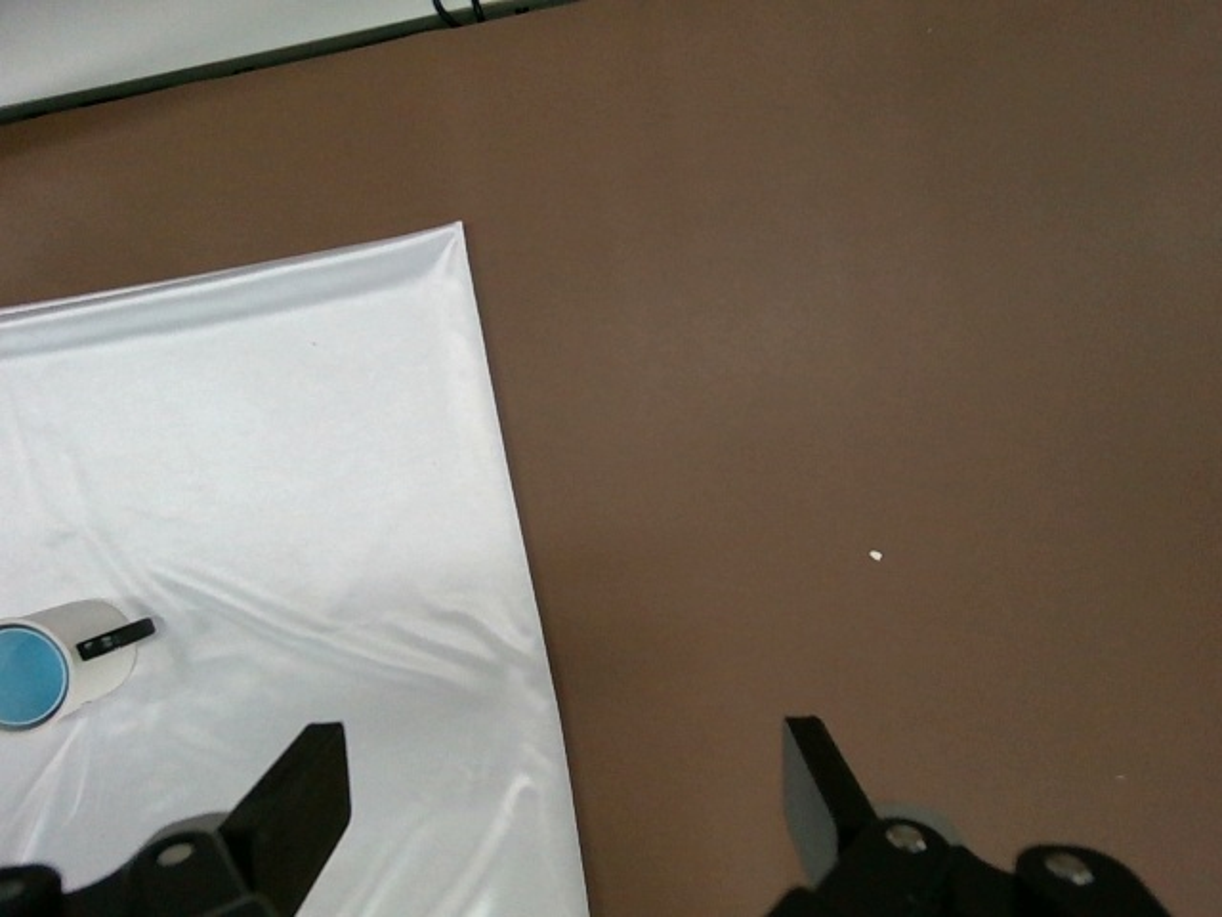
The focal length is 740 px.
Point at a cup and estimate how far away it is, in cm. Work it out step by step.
Pixel: (29, 681)
Edge pixels: (59, 605), (83, 704)
Span in the image = √((83 - 59)² + (704 - 605)²) = 102 px
Actual span ≈ 8.5 cm
Distance = focal length · actual span / span in the image = 740 · 8.5 / 102 = 61.7 cm
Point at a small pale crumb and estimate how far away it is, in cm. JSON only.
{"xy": [877, 556], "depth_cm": 64.6}
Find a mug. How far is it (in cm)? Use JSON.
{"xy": [86, 642], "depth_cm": 58.9}
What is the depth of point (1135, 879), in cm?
9.5
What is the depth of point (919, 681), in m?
0.650
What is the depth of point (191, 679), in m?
0.658
